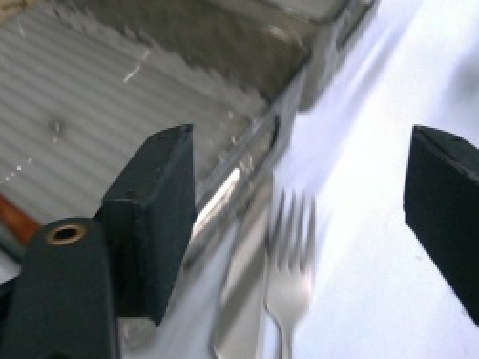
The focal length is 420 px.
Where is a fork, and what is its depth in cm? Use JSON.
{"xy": [291, 237], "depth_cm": 22.6}
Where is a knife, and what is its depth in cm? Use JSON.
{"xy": [239, 325], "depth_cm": 19.3}
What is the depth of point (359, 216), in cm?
23.9
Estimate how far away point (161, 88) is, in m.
0.285
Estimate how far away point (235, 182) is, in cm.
19.3
